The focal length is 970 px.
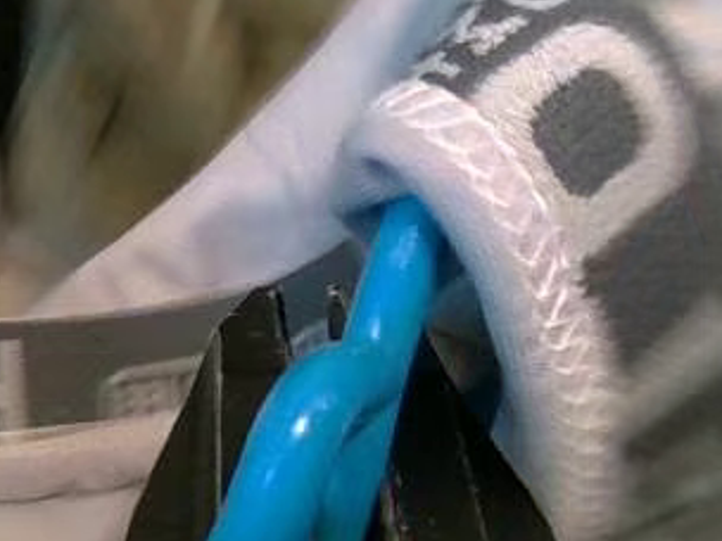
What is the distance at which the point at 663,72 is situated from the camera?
3.72 inches

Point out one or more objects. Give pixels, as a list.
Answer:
- blue hanger [252, 513]

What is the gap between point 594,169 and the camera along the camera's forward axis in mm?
91

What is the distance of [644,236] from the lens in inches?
3.84

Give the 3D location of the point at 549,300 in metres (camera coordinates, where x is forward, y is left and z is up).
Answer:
(0.086, -0.016, -0.002)

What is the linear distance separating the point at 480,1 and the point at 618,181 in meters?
0.023

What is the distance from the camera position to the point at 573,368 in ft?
0.286

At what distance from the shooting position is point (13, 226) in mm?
788

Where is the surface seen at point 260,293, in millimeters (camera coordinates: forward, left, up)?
(89, 9, -2)

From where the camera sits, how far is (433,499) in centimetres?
7.5

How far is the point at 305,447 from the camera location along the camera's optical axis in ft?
0.218

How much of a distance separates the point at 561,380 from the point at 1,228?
770 mm

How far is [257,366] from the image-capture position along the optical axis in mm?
81
